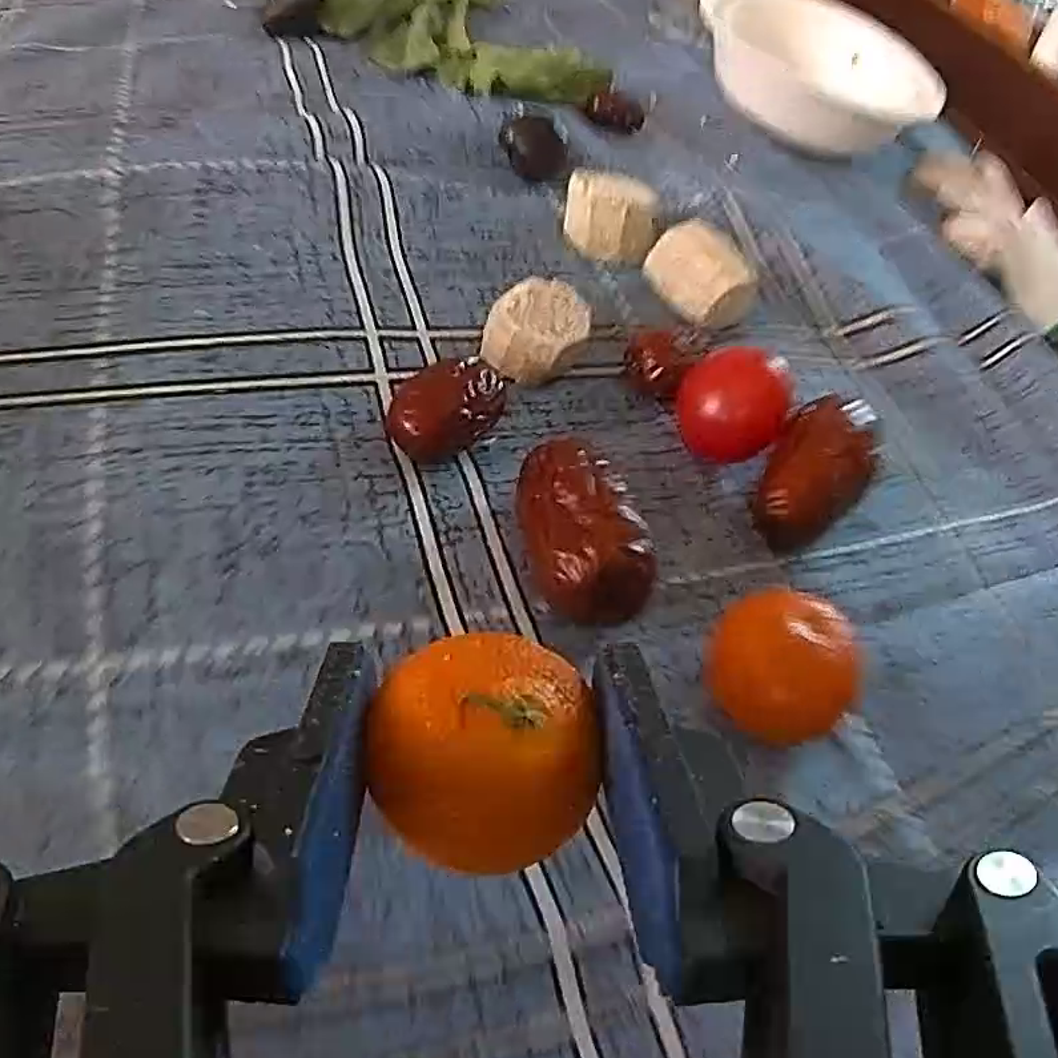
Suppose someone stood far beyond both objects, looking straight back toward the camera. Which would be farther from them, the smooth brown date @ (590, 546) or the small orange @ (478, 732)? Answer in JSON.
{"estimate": "the small orange"}
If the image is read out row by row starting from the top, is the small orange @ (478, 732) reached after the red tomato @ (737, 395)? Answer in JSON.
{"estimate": "yes"}
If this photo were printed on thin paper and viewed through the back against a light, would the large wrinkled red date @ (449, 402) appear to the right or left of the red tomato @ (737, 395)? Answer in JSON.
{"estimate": "right"}
